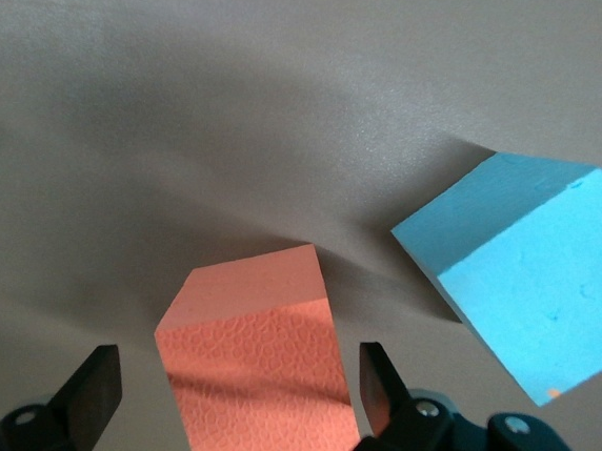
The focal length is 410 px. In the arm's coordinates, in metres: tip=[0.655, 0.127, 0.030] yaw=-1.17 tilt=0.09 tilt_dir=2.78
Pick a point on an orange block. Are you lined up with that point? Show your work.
Orange block: pixel (255, 352)
Where the gripper would land: (240, 348)
Error right in the picture ≈ 0.008 m
Error up in the picture ≈ 0.015 m
Picture right, in the arm's axes = (cos(yaw), sin(yaw)) = (cos(-1.17), sin(-1.17)) = (0.390, -0.921)
Picture up, in the arm's axes = (-sin(yaw), cos(yaw)) = (0.921, 0.390)
Move = error right * picture right + error up * picture up = 0.008 * (0.390, -0.921) + 0.015 * (0.921, 0.390) = (0.017, -0.002) m
New position = tip + move = (0.655, 0.127) + (0.017, -0.002) = (0.672, 0.125) m
Length of the move = sqrt(0.017^2 + (-0.002)^2) = 0.017 m
Lined up (within 0.02 m)? 0.017 < 0.02, so yes
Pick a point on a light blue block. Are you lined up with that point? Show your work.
Light blue block: pixel (518, 271)
Where the gripper would land: (240, 348)
Error right in the picture ≈ 0.093 m
Error up in the picture ≈ 0.042 m
Picture right, in the arm's axes = (cos(yaw), sin(yaw)) = (cos(-1.17), sin(-1.17)) = (0.390, -0.921)
Picture up, in the arm's axes = (-sin(yaw), cos(yaw)) = (0.921, 0.390)
Move = error right * picture right + error up * picture up = 0.093 * (0.390, -0.921) + 0.042 * (0.921, 0.390) = (0.075, -0.069) m
New position = tip + move = (0.655, 0.127) + (0.075, -0.069) = (0.730, 0.058) m
Length of the move = sqrt(0.075^2 + (-0.069)^2) = 0.102 m
Lined up (within 0.02 m)? 0.102 >= 0.02, so no
